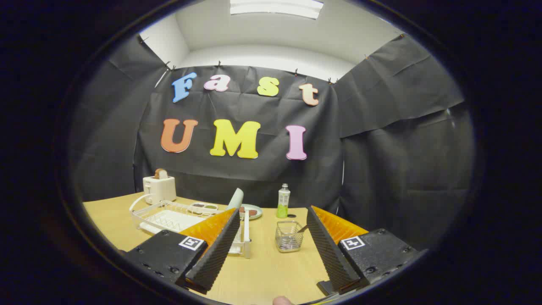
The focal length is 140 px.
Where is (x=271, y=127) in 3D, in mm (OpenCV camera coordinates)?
(-28, -253, 1035)

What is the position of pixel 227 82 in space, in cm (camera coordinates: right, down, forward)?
(-42.0, -74.4, 98.2)

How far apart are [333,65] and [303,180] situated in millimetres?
1665

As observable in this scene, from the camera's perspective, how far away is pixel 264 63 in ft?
3.62

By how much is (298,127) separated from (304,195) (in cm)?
61.5

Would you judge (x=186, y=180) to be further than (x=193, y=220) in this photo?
Yes

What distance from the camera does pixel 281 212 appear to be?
66.3 cm

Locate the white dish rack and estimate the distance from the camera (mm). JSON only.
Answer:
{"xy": [170, 217], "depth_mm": 384}

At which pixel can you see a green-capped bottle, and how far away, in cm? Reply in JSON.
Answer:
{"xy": [283, 201], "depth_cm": 67.2}

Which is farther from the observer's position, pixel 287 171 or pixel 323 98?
pixel 323 98

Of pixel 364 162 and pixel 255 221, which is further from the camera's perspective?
pixel 364 162

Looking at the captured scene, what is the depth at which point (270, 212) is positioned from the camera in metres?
0.73

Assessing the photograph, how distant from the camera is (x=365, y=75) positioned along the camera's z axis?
758 mm

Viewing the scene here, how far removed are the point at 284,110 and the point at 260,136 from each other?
33.8cm

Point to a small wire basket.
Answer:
(290,237)

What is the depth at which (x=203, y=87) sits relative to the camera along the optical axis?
0.93 meters

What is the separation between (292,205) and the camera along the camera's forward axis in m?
0.97

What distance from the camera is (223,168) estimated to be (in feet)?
2.99

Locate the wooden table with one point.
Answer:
(271, 267)

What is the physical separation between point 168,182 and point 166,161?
0.34 m

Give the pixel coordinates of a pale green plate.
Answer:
(235, 198)

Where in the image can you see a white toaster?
[159,189]

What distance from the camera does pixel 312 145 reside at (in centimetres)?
108.0
